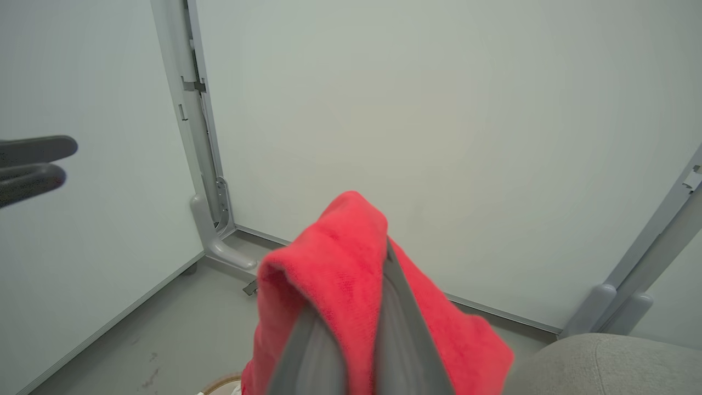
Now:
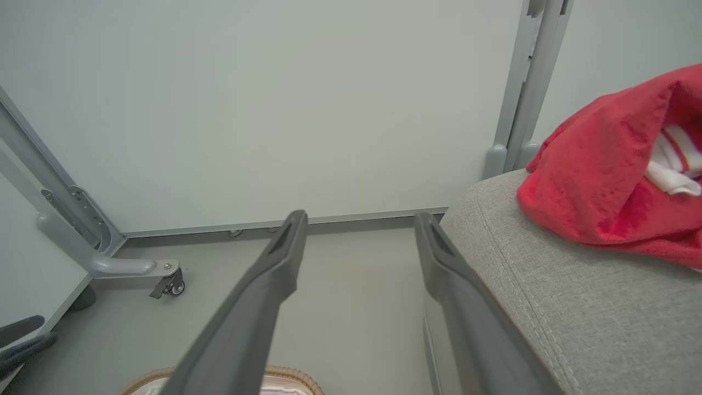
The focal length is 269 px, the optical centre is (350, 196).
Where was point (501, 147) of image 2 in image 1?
[611, 288]
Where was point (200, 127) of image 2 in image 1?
[339, 173]
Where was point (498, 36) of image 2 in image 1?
[646, 191]
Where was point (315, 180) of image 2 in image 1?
[413, 247]
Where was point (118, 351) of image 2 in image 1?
[203, 326]
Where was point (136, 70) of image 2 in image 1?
[313, 117]
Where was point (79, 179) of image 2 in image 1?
[227, 174]
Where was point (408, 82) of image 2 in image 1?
[540, 200]
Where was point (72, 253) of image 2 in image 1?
[202, 231]
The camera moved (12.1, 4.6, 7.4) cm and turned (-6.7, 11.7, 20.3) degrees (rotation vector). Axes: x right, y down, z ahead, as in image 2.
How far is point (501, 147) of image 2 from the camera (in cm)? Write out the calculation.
Same point in image 1: (611, 288)
Lens distortion: too large to triangulate
Depth ~ 54.9 cm
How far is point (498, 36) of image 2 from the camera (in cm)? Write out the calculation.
Same point in image 1: (646, 191)
Lens distortion: too large to triangulate
Depth ~ 44.3 cm
